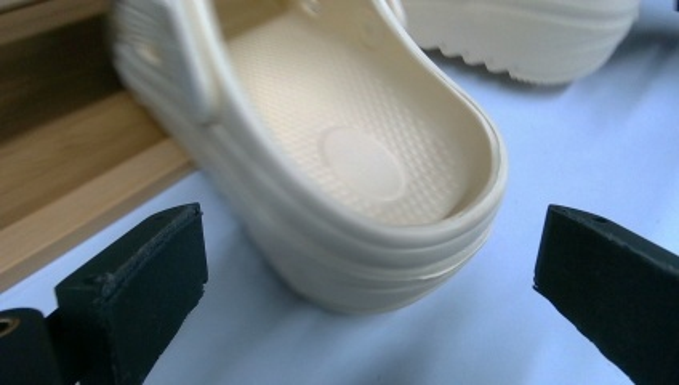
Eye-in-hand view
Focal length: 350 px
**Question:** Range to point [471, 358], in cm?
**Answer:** About 13 cm.

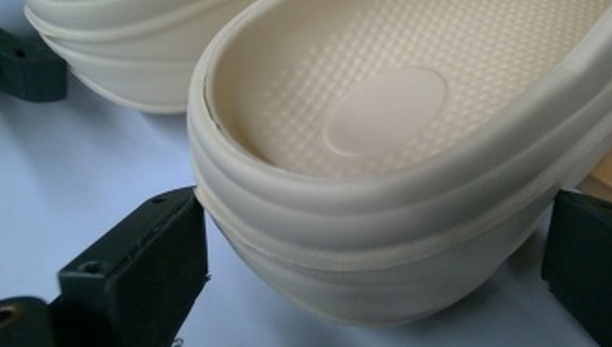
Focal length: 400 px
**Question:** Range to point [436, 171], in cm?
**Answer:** About 7 cm.

